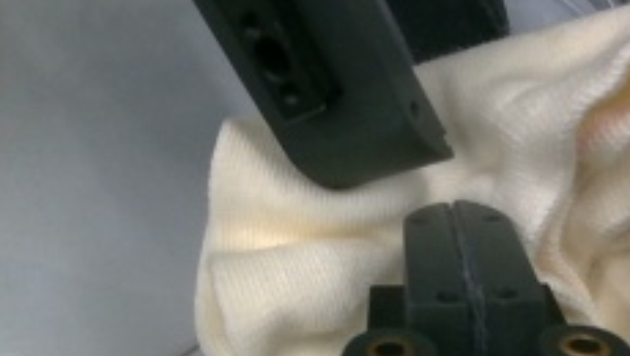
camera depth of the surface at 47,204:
15.3 centimetres
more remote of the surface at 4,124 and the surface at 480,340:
The surface at 4,124
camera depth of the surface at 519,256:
7.3 centimetres
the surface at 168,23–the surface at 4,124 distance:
5.0 centimetres
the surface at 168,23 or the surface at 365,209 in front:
The surface at 365,209
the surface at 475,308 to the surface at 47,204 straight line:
12.1 centimetres
